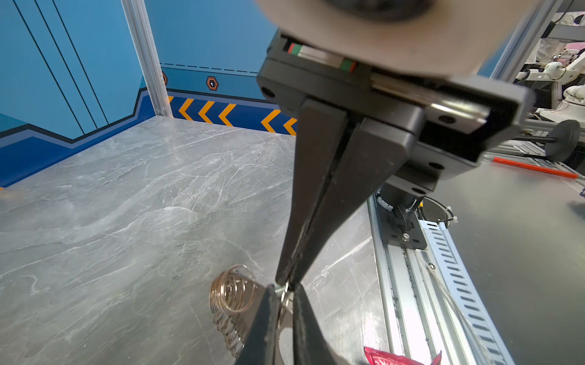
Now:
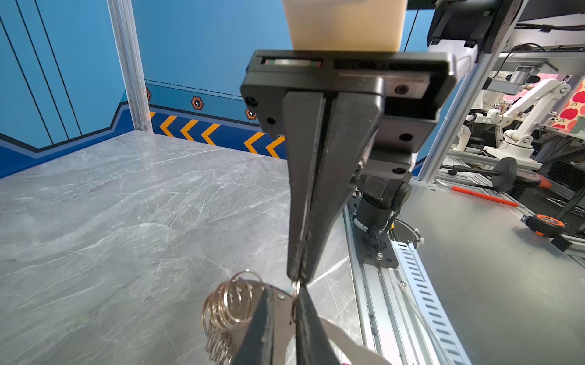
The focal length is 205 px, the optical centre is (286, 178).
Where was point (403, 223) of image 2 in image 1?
[434, 200]
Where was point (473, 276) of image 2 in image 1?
[515, 257]
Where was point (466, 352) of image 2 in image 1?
[502, 340]
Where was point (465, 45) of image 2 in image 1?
out of view
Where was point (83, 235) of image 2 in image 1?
[116, 219]
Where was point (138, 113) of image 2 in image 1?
[157, 98]
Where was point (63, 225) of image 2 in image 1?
[98, 210]
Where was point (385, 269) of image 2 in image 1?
[412, 250]
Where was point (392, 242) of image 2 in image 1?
[420, 221]
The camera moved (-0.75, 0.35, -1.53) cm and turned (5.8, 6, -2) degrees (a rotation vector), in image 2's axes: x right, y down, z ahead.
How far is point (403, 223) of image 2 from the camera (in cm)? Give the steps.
Same point in image 1: (434, 200)
Lens distortion: small
Corrected for the turn = (434, 200) rotated by (-5.8, -6, 2) degrees = (404, 224)
Shift in x = 404 - 403 = 1 px, too small to triangulate
Depth by eye ≈ 47.5 cm
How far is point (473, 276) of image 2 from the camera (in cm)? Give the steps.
Same point in image 1: (515, 257)
Lens distortion: small, but non-square pixels can throw off triangulation
Depth by eye ≈ 37.7 cm
